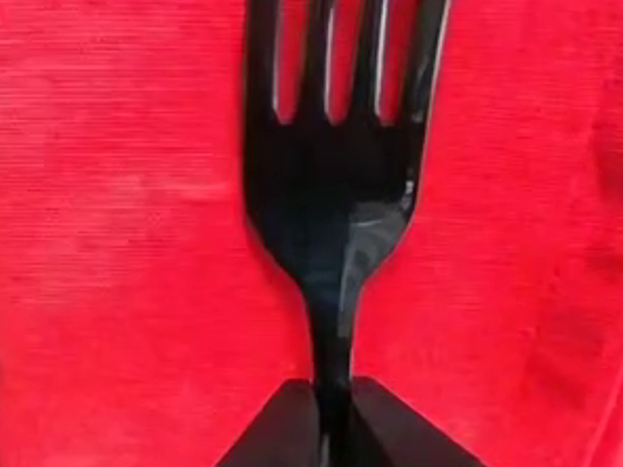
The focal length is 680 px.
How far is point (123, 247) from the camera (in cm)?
10.5
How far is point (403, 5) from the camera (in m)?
0.087
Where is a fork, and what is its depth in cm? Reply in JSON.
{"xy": [327, 171], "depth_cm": 9.5}
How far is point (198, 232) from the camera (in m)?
0.105
